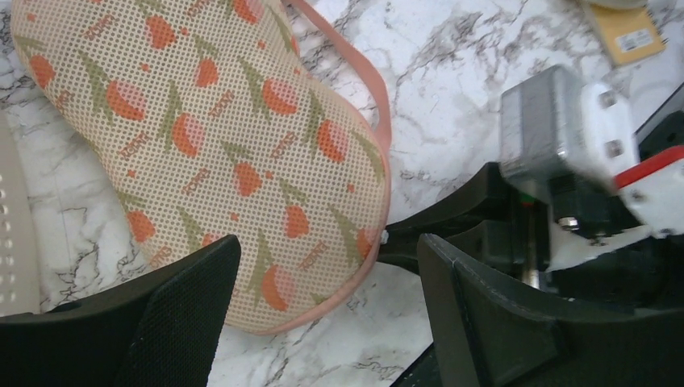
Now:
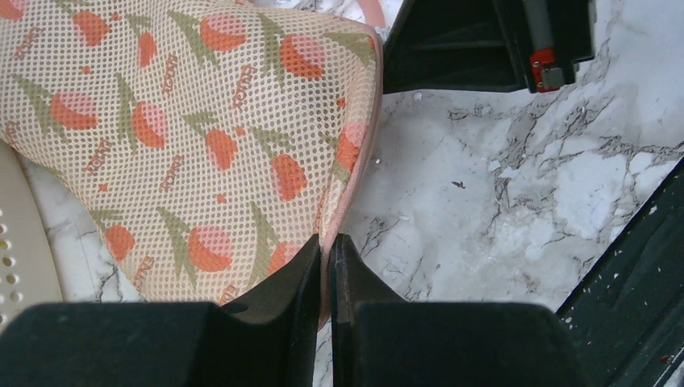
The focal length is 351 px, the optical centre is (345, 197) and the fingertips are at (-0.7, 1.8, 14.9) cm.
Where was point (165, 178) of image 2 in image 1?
[189, 183]
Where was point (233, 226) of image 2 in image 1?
[239, 241]
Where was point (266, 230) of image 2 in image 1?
[264, 252]
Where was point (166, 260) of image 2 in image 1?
[182, 253]
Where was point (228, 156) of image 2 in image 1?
[251, 187]
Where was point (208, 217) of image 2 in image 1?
[220, 228]
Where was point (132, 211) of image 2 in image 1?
[154, 203]
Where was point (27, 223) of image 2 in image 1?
[16, 190]
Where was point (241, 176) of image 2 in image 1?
[256, 207]
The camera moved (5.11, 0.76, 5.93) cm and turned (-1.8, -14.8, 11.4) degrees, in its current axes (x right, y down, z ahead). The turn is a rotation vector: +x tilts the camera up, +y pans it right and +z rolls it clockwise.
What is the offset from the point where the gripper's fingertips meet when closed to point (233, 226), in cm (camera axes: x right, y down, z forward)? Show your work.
Match in image 1: (239, 241)
Lens distortion: small
Corrected for the turn = (239, 241) rotated by (1.8, 14.8, -11.4) degrees = (341, 239)
Disparity in x = 341 - 233 = 108 px
Pixels from centre = 341 - 345 = -4 px
Depth = (focal length · move right - pixels from centre · move ahead) / disparity = (351 · 5.11 - (-4) · 5.93) / 108 = (1793.61 - (-23.72)) / 108 = 1817.33 / 108 = 16.8 cm
Right of the camera = (x - centre x) · depth / focal length = (233 - 345) · 16.8 / 351 = -5.4 cm
Down from the camera = (y - centre y) · depth / focal length = (226 - 197) · 16.8 / 351 = 1.4 cm
From the fingertips = (right, down, depth) - fingertips = (-5.4, 1.4, 16.8) - (-0.7, 1.8, 14.9) = (-4.7, -0.4, 1.9) cm
Would the fingertips close on that exact spot? no
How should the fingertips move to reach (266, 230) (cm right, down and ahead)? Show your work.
Match in image 1: (264, 252)
Lens distortion: small
Corrected for the turn = (264, 252) rotated by (1.8, 14.8, -11.4) degrees = (367, 245)
Disparity in x = 367 - 266 = 101 px
Pixels from centre = 367 - 345 = 22 px
Depth = (focal length · move right - pixels from centre · move ahead) / disparity = (351 · 5.11 - 22 · 5.93) / 101 = (1793.61 - 130.46) / 101 = 1663.15 / 101 = 16.5 cm
Right of the camera = (x - centre x) · depth / focal length = (266 - 345) · 16.5 / 351 = -3.7 cm
Down from the camera = (y - centre y) · depth / focal length = (230 - 197) · 16.5 / 351 = 1.6 cm
From the fingertips = (right, down, depth) - fingertips = (-3.7, 1.6, 16.5) - (-0.7, 1.8, 14.9) = (-3.0, -0.2, 1.6) cm
Would the fingertips close on that exact spot? maybe
